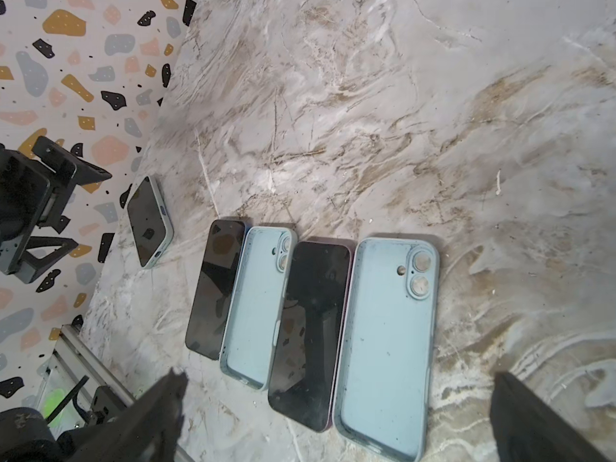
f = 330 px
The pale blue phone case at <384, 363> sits 183 millimeters from the gripper's fingertips.
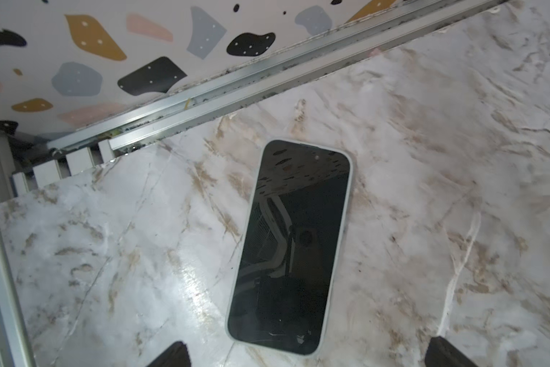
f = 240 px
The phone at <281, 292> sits 90 millimeters from the gripper's fingertips.
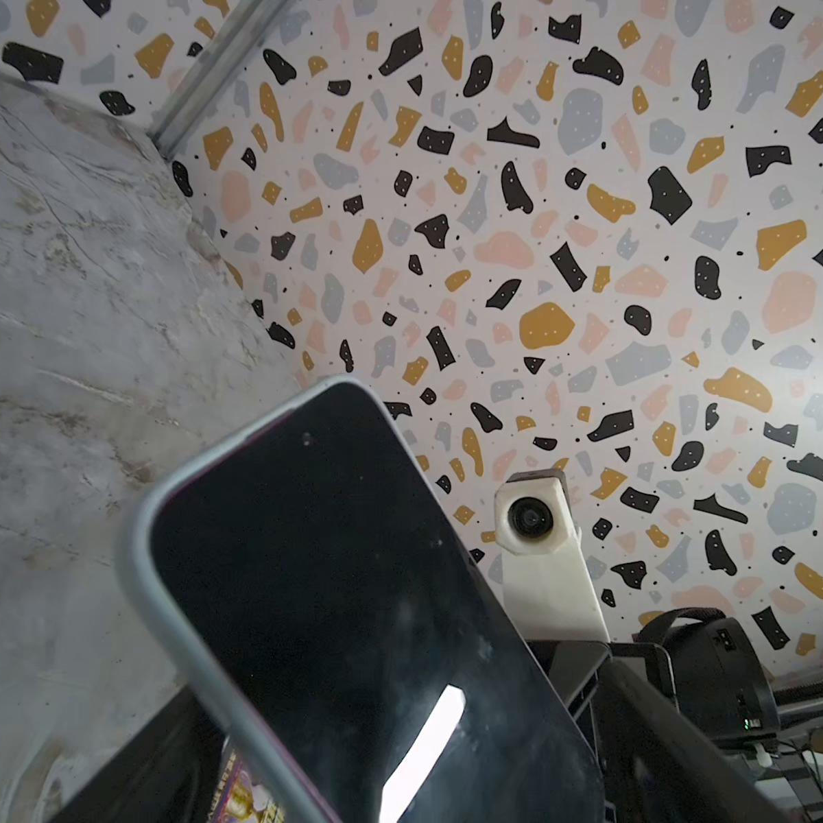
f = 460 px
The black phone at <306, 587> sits 30 millimeters from the gripper's fingertips.
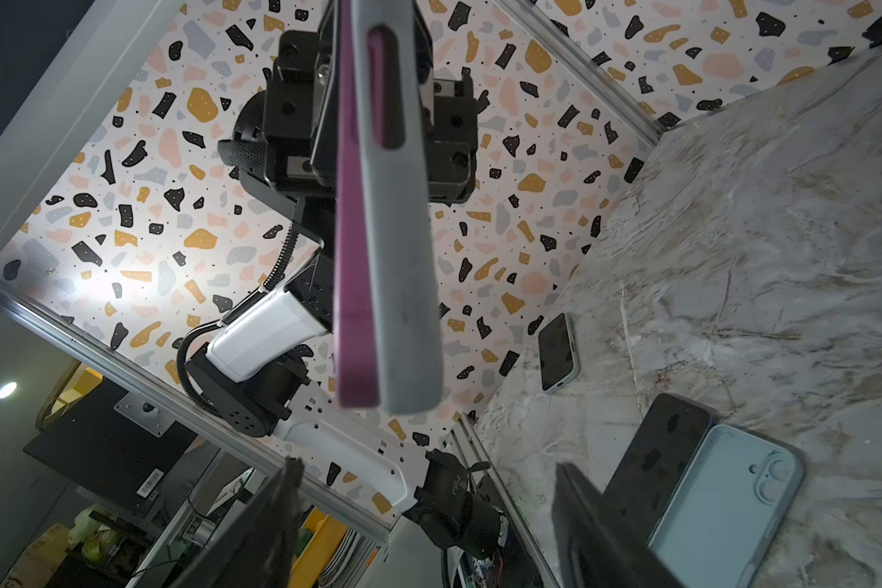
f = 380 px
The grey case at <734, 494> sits 370 millimeters from the gripper's fingertips.
